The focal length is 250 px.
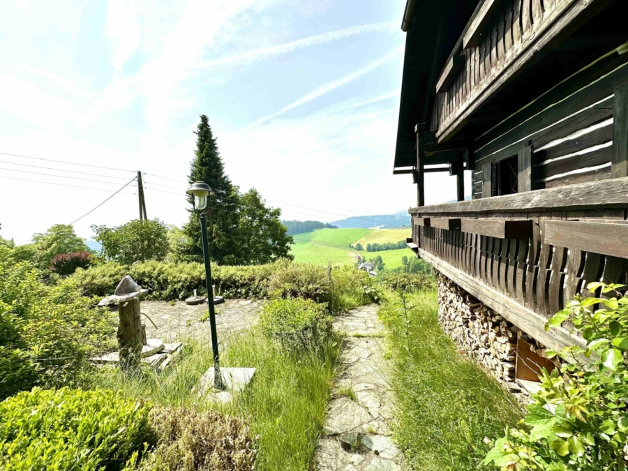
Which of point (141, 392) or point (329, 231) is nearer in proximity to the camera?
point (141, 392)

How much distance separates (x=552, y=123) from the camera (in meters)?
3.01

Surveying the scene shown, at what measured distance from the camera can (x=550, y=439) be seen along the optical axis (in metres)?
0.96

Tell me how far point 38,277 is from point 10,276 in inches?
32.2

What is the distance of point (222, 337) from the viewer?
480cm

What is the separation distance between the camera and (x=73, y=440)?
1.45m

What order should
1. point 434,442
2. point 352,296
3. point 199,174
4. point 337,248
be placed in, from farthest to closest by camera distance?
point 337,248
point 199,174
point 352,296
point 434,442

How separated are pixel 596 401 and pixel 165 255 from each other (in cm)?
1765

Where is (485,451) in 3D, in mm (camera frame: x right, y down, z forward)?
(1271, 1600, 1865)

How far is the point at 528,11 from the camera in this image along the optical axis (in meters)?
2.17

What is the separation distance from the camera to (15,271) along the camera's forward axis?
291 centimetres

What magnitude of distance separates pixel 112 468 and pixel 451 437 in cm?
245

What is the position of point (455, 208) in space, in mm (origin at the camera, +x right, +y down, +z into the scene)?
(1784, -335, 3174)

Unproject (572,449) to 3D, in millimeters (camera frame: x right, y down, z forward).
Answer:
(874, 724, 850)

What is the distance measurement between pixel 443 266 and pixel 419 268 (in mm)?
14151

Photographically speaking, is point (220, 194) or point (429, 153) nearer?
point (429, 153)

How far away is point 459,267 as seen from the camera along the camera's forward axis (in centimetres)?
344

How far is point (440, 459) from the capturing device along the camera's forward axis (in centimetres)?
203

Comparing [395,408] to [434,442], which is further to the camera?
[395,408]

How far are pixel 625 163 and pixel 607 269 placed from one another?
143cm

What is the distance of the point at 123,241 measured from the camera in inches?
541

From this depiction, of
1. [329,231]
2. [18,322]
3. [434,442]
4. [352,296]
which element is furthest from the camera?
[329,231]

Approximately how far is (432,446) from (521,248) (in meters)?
1.87
